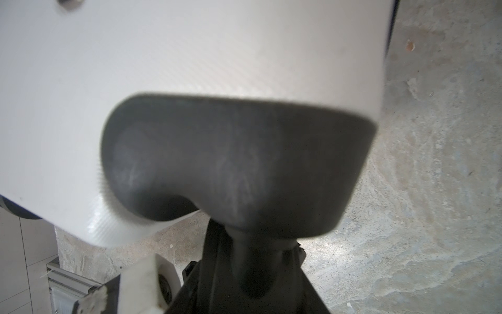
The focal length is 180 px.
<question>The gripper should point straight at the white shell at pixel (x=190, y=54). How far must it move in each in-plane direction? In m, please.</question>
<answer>0.013 left; 0.092 up</answer>
